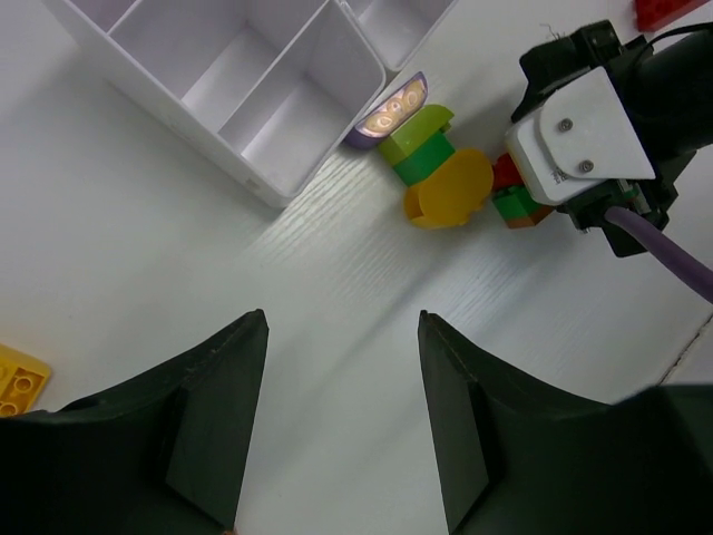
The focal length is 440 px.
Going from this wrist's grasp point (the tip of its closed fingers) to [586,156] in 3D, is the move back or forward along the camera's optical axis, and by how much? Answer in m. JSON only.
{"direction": "forward", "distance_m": 0.037}

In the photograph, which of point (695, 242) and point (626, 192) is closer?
point (626, 192)

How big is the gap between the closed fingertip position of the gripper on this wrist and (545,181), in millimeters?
116

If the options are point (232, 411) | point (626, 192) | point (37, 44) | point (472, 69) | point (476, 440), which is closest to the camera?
point (476, 440)

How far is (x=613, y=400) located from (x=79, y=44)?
1.483ft

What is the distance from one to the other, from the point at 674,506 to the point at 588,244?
37.2cm

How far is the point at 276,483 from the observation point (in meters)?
0.299

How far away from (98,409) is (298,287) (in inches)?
9.13

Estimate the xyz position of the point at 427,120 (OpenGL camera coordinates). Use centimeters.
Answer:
(4.5, 10.0, -29.6)

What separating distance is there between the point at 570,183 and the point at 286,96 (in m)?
0.194

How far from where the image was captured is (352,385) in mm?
312

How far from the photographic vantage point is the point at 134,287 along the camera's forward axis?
0.908ft

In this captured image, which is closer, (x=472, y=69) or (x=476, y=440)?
(x=476, y=440)

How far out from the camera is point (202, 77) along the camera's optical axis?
283 mm

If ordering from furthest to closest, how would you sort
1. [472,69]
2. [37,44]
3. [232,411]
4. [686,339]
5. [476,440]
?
[686,339] → [472,69] → [37,44] → [232,411] → [476,440]

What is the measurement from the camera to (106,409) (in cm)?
7.1

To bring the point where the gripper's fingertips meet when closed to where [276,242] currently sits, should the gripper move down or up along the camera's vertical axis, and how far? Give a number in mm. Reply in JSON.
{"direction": "up", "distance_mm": 36}

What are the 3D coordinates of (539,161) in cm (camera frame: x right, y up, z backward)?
(8.0, 4.8, -19.4)

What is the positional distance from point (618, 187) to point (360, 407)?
8.51 inches

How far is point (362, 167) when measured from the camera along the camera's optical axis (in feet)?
1.031

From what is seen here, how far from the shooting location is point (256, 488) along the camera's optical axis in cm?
29.6

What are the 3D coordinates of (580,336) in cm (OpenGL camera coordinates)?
(18.4, -5.7, -36.3)

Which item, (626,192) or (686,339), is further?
(686,339)

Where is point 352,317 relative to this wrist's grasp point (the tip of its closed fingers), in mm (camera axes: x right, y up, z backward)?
(1, -17, -163)

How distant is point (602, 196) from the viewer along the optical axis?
19.1 centimetres

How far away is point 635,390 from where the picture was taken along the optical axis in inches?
14.92

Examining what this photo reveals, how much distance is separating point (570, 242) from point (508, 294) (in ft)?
0.239
